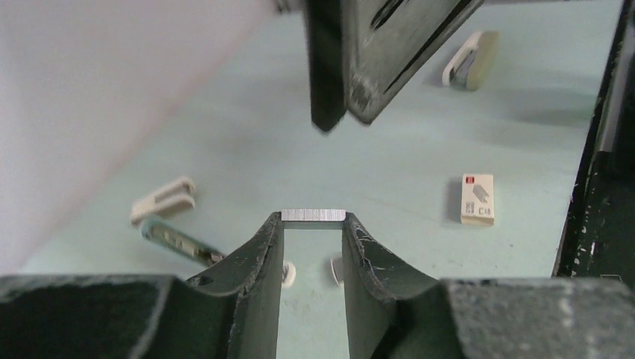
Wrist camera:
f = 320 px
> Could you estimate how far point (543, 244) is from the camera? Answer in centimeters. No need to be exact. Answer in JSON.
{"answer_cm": 30}
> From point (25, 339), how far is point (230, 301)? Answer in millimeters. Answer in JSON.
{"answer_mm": 24}
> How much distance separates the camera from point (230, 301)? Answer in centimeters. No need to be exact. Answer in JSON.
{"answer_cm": 5}
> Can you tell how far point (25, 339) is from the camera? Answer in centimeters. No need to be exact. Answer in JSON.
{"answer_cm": 3}
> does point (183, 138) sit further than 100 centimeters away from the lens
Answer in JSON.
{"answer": false}
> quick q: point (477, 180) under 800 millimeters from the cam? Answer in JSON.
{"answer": true}
